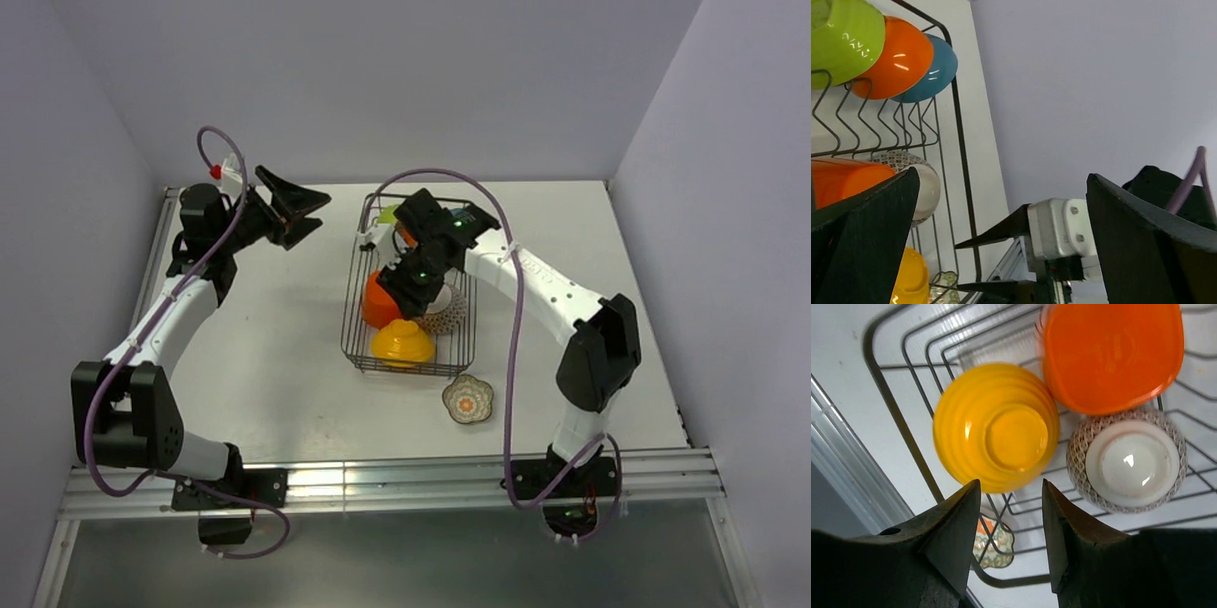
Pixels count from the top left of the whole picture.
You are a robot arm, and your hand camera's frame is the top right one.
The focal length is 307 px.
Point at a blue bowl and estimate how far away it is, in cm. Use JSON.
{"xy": [937, 69], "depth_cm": 41.0}
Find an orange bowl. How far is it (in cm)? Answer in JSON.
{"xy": [898, 58], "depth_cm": 34.5}
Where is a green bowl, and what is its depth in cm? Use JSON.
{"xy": [831, 35], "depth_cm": 28.3}
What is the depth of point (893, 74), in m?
0.348
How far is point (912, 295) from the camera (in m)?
0.353
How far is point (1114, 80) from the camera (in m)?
0.786
